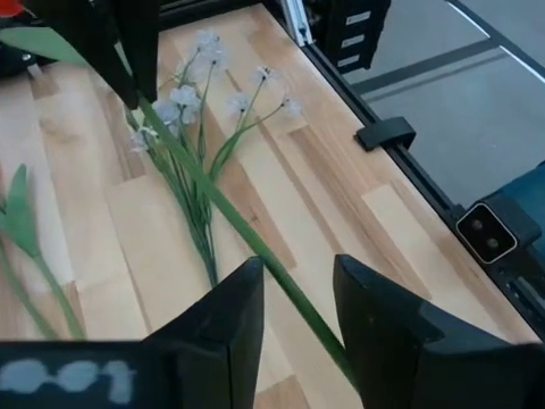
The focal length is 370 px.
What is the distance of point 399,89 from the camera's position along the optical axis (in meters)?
1.644

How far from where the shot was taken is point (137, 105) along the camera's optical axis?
154 mm

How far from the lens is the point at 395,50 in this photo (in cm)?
179.0

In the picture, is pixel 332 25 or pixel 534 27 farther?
pixel 534 27

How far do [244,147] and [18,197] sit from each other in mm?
221

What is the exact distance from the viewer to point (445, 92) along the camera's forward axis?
1636 millimetres

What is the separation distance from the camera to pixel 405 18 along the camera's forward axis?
1940 millimetres

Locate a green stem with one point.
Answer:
[233, 222]

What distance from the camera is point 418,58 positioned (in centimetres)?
176.0

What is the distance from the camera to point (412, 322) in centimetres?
6.6

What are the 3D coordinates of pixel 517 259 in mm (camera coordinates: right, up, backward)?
(191, -43, -285)

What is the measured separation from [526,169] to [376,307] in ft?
5.448

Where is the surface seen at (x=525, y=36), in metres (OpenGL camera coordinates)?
(1.291, 0.856, -1.878)

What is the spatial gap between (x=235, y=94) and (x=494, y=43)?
1941 millimetres

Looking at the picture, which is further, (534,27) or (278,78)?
(534,27)

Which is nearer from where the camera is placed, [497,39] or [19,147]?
[19,147]

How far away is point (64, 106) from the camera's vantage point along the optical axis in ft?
1.359

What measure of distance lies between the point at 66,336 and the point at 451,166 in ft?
4.724
